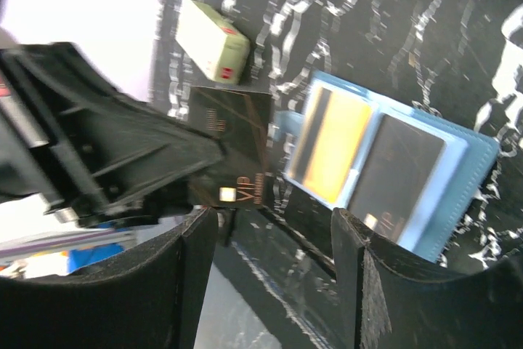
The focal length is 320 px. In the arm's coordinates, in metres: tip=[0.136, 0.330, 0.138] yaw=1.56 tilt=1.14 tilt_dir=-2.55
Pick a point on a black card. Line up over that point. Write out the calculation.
Black card: pixel (229, 114)
Going straight down, the gripper lands at: (393, 200)
Error right in the image ≈ -0.060 m
Error up in the image ≈ 0.056 m
Image right, in the arm's axes = (cos(yaw), sin(yaw)) = (cos(1.56), sin(1.56)) = (0.011, 1.000)
Image up, in the arm's axes = (-sin(yaw), cos(yaw)) = (-1.000, 0.011)
Move = error right * image right + error up * image up = -0.060 * (0.011, 1.000) + 0.056 * (-1.000, 0.011) = (-0.057, -0.059) m
Goal = tip + move = (0.136, 0.330) + (-0.057, -0.059) = (0.079, 0.271) m
Distance to move = sqrt((-0.057)^2 + (-0.059)^2) = 0.082 m
Lined up to begin with (within 0.02 m)? 0.082 >= 0.02, so no
